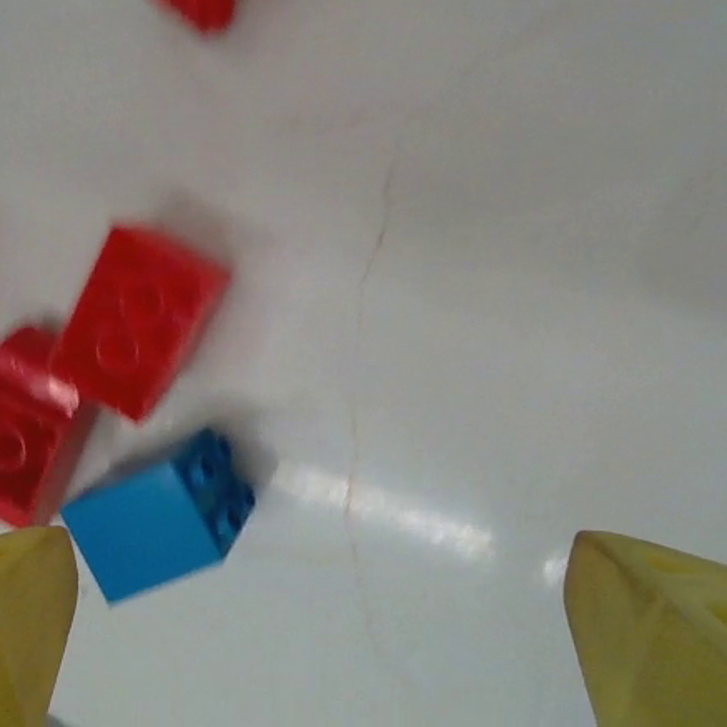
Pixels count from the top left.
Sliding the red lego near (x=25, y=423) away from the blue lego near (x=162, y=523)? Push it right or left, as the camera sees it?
left
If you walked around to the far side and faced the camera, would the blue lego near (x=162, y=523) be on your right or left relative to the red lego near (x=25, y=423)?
left
